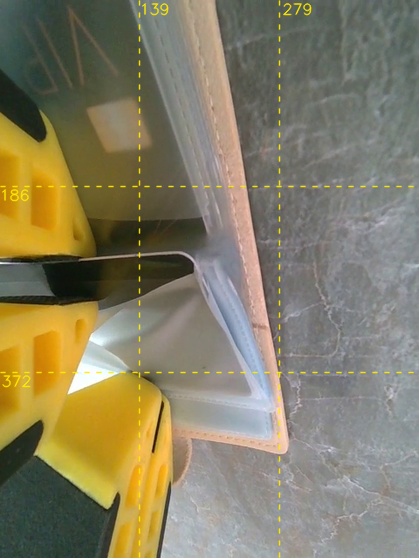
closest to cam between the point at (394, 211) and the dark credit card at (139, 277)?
the point at (394, 211)
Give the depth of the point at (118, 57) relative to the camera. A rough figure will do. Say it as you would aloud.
six centimetres
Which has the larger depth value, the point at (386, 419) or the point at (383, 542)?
the point at (383, 542)
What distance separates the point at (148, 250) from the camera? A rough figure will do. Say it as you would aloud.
eight centimetres
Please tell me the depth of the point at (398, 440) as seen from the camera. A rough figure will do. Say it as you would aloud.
ten centimetres
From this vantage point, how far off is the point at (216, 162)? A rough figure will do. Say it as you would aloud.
seven centimetres
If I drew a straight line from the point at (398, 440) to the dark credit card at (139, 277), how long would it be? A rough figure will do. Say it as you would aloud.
nine centimetres
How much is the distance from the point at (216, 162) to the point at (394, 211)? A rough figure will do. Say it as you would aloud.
three centimetres
